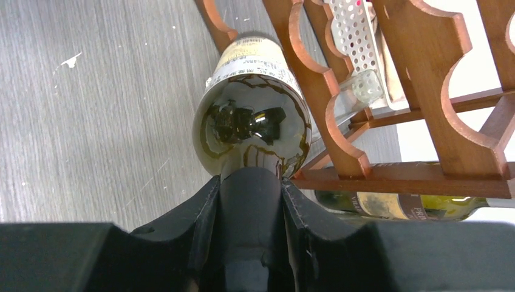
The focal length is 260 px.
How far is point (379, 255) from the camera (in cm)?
3.7
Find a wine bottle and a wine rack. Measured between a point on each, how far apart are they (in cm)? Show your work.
Wine bottle: pixel (251, 121), depth ≈ 13.7 cm
Wine rack: pixel (424, 30), depth ≈ 18.4 cm
Gap in the image plane ≈ 14.1 cm
Depth gap = 18.4 - 13.7 = 4.7 cm
Distance = sqrt(gap in the image plane^2 + depth gap^2) = sqrt(14.1^2 + 4.7^2) = 14.9 cm
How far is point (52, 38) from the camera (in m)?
0.267
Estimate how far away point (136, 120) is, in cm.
30.3
